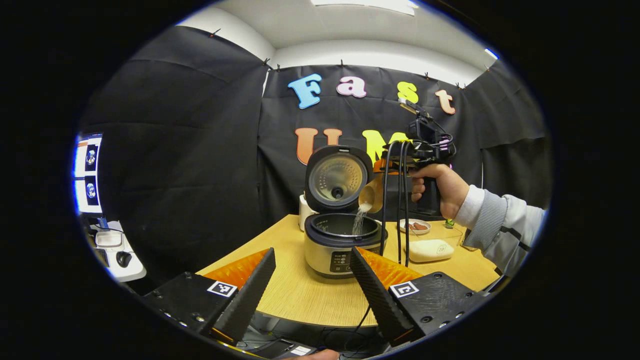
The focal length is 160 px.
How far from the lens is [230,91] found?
76.3 centimetres

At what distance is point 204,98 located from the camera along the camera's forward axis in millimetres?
622

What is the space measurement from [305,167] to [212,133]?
25.22 inches

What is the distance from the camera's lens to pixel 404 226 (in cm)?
75.3

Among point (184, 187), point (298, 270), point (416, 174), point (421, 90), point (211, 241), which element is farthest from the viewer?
point (421, 90)

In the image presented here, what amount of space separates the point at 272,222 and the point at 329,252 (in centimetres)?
83.9

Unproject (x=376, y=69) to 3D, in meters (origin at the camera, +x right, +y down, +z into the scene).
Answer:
(0.493, -1.076, 0.969)

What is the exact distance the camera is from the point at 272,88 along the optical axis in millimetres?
1053

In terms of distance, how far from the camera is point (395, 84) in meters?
0.968

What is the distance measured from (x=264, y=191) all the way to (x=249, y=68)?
1.098 meters

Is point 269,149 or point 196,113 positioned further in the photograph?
point 269,149

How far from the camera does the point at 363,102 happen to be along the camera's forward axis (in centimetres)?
102.5

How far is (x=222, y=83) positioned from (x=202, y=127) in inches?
14.44

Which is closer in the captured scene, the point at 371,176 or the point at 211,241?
the point at 371,176

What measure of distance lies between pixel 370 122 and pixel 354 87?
0.358 meters

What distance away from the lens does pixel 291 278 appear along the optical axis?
34.4 centimetres

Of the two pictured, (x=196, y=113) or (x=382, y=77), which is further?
(x=382, y=77)

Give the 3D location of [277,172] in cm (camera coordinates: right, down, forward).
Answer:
(-27.2, -6.7, 103.1)

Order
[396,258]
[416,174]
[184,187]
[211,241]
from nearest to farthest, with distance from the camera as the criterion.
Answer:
[416,174]
[396,258]
[184,187]
[211,241]

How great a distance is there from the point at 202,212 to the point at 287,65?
146.3 cm

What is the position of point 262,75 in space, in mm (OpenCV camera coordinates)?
(-458, -972, 963)

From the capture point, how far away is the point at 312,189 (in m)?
0.497

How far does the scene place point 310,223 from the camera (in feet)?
1.452
